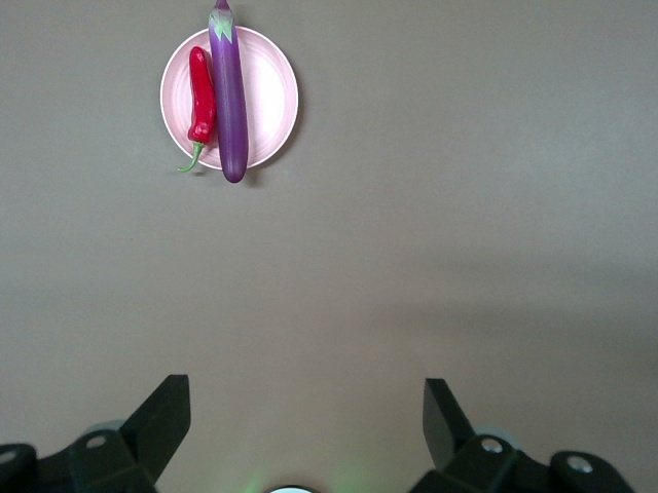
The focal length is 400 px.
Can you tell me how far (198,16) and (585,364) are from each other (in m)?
0.79

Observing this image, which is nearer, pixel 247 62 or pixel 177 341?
pixel 247 62

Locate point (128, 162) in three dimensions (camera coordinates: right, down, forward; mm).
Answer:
(-311, -134, 604)

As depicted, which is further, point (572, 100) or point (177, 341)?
point (177, 341)

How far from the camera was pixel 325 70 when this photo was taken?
1.883ft

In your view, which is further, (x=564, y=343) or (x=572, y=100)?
(x=564, y=343)

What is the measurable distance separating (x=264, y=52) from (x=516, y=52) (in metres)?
0.36

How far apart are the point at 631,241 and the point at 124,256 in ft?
2.55

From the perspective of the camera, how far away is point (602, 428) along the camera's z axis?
63.6cm

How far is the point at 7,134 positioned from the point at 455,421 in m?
0.76

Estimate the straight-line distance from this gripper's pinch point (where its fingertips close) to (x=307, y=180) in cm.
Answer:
46.5

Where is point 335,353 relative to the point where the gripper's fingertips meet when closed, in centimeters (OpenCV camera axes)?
(1.6, 10.2, 47.1)

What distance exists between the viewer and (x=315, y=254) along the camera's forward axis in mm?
613

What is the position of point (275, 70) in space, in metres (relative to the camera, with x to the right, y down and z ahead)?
(-0.082, -0.259, 0.569)

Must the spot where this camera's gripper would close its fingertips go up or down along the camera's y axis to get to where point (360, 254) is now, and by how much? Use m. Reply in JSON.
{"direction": "up", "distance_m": 0.057}

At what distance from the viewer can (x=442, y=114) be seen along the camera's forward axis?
0.58m

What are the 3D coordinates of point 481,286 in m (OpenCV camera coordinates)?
(0.229, 0.054, 0.610)

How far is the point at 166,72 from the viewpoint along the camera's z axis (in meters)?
0.56

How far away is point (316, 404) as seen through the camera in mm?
649

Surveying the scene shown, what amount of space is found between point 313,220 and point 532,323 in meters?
0.38

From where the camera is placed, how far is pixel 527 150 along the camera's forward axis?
0.58 meters

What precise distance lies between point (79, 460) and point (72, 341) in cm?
66.9

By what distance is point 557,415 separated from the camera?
0.64 meters

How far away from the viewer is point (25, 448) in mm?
99

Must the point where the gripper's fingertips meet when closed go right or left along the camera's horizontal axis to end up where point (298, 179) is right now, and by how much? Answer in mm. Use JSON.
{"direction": "left", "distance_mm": 40}
